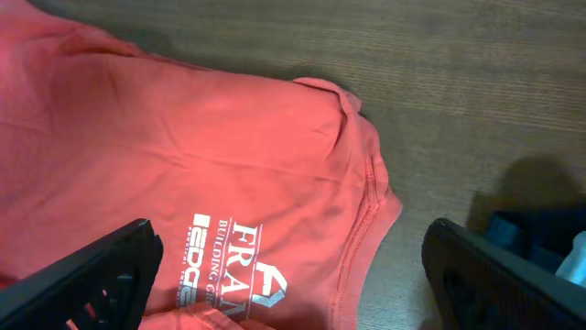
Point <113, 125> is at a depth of 11.6 in.
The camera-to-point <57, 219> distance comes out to 11.5 in.
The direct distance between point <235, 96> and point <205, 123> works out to 1.5 in.
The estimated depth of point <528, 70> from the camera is 10.1 in.
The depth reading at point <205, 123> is 10.5 in.
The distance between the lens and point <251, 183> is 10.8 in.
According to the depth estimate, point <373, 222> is 10.0 in from the camera.
